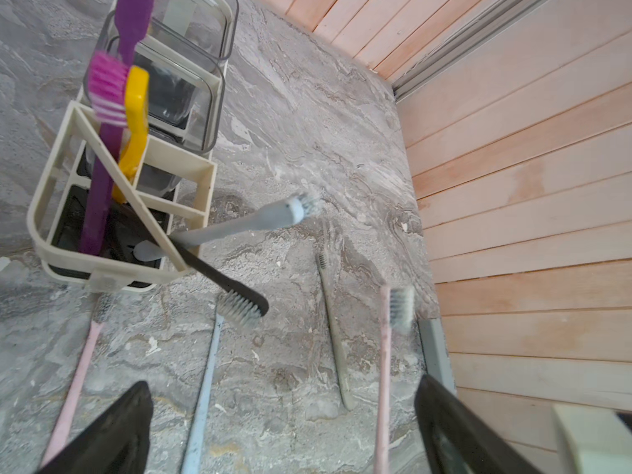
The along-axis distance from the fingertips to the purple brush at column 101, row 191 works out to 98 millimetres.
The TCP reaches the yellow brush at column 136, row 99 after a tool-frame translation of 44 millimetres to the left, 83 millimetres up and 27 millimetres forward.
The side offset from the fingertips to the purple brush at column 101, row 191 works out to 110 millimetres to the left.
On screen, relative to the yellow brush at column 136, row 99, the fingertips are lower.
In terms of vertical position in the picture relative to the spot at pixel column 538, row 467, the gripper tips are further up.
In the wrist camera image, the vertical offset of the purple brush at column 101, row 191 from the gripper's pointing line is 31 millimetres up.
